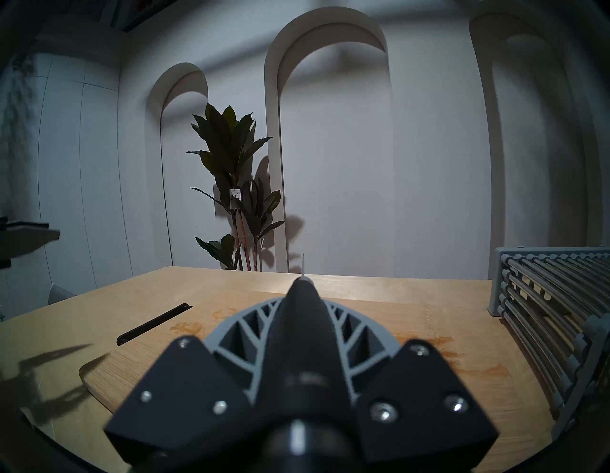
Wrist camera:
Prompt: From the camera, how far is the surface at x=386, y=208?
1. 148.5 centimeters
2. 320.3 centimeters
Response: 1

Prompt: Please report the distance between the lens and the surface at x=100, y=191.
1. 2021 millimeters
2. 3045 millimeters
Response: 1

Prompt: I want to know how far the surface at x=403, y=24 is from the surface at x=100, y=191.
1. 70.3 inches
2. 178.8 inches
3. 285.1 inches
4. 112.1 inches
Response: 4

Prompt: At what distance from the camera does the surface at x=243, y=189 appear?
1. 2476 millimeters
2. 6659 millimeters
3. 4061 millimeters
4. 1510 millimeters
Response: 4

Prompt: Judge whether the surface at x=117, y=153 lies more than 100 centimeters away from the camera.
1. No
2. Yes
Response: 2

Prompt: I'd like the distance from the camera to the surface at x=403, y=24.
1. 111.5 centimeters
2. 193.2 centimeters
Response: 1

